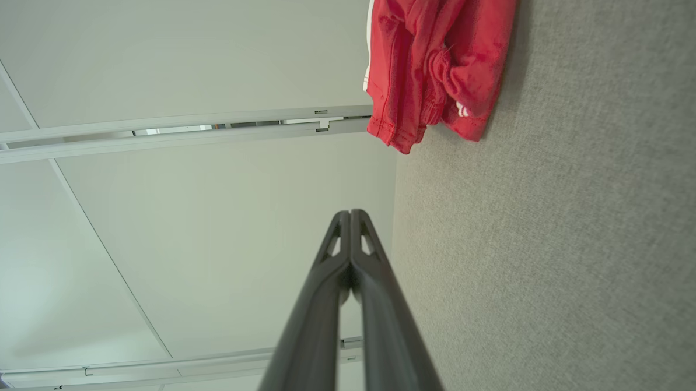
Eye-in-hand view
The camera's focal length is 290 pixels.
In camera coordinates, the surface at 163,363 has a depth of 36.8 inches.
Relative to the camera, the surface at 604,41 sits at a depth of 5.1 inches.
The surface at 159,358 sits 36.7 inches from the camera.
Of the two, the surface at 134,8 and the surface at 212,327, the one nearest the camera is the surface at 134,8.
